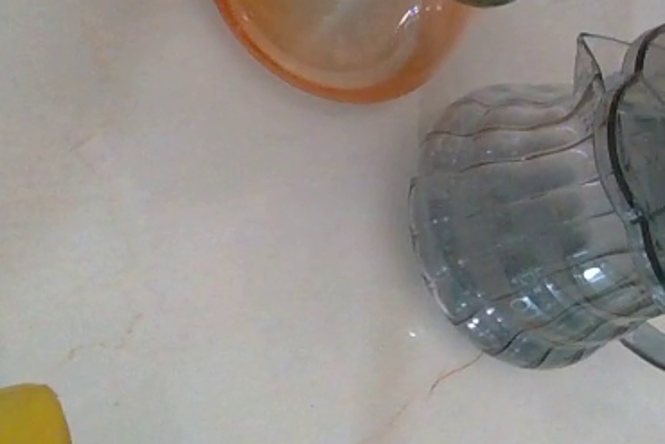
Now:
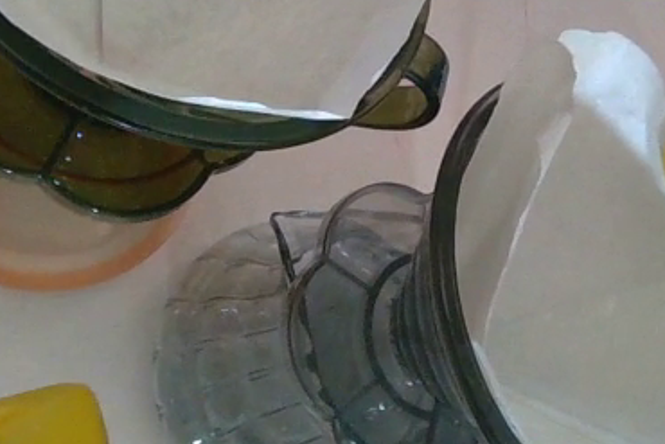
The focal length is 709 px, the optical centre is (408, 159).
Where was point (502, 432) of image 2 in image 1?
out of view
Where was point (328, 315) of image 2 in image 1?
[637, 130]
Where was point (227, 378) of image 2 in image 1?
[500, 198]
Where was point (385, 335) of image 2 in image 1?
out of view
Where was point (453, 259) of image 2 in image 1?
out of view
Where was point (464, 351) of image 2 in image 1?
out of view
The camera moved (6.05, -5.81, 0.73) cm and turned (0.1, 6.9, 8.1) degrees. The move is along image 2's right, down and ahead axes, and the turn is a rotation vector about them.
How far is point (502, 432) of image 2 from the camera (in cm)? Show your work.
Same point in image 1: out of view, so can't triangulate
Depth ≈ 12.7 cm
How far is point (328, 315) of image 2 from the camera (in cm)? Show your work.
Same point in image 1: (637, 130)
Lens distortion: small
Without the rotation = (637, 130) rotated by (-0.1, -6.9, -8.1) degrees = (540, 107)
Parallax in x = 540 - 328 = 212 px
Pixels from centre = 540 - 408 = 132 px
Depth = (focal length · move right - pixels from centre · move ahead) / parallax = (709 · 6.05 - 132 · 0.73) / 212 = (4289.45 - 96.36) / 212 = 4193.09 / 212 = 19.8 cm
